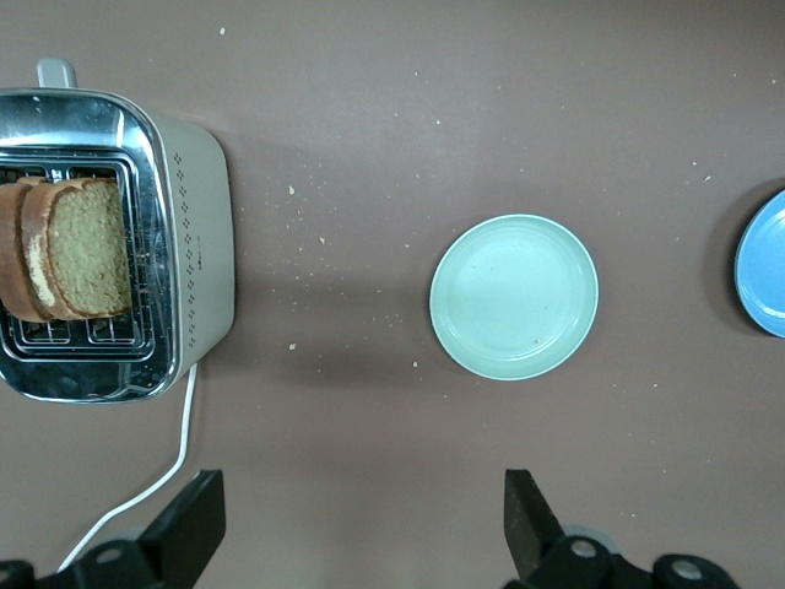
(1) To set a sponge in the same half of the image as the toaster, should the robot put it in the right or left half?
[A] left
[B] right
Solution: A
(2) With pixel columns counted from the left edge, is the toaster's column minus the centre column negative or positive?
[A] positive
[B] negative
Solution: B
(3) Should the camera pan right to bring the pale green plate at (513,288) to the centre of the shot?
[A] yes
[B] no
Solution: A
